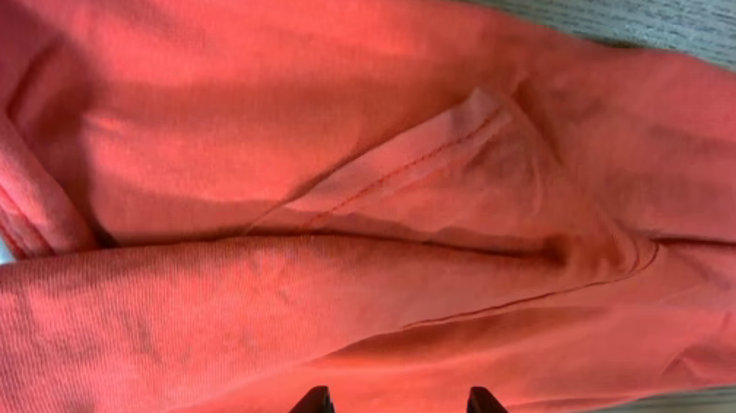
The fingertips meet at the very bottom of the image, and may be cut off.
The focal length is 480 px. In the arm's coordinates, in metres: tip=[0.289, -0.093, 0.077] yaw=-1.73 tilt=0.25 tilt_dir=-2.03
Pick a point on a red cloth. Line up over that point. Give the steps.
Red cloth: pixel (330, 183)
Where the gripper would land: (343, 218)
Gap right in the image ≈ -0.003 m
Gap up in the image ≈ 0.014 m
Image right, in the arm's axes = (cos(yaw), sin(yaw)) = (cos(-1.73), sin(-1.73)) = (-0.159, -0.987)
Image up, in the arm's axes = (-sin(yaw), cos(yaw)) = (0.987, -0.159)
Move = gap right × image right + gap up × image up = -0.003 × (-0.159, -0.987) + 0.014 × (0.987, -0.159) = (0.014, 0.001) m
New position = tip + move = (0.289, -0.093) + (0.014, 0.001) = (0.303, -0.092) m
Distance to move = √(0.014² + 0.001²) = 0.014 m
Lined up before moving (within 0.02 m)? 0.014 < 0.02, so yes
